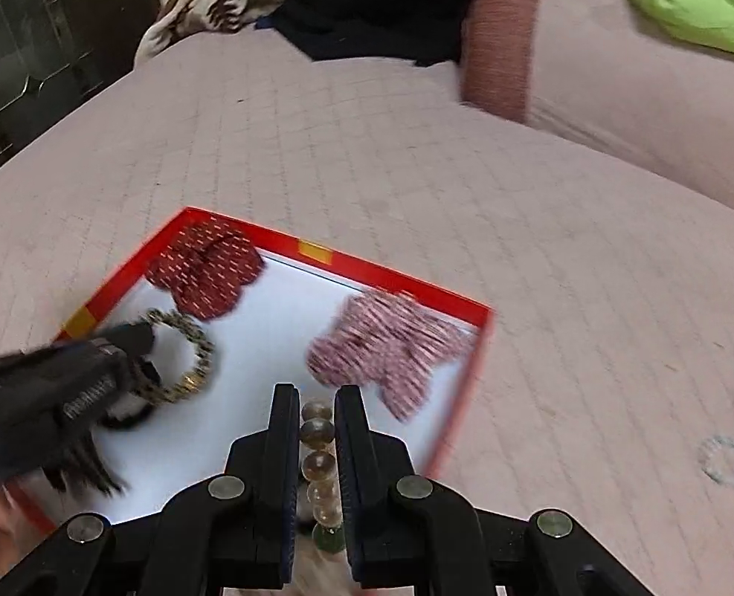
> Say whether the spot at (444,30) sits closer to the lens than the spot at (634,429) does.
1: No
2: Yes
1
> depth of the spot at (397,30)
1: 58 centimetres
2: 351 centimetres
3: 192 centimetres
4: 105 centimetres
1
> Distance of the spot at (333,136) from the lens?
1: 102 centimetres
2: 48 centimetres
2
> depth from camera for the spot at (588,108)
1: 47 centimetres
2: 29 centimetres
1
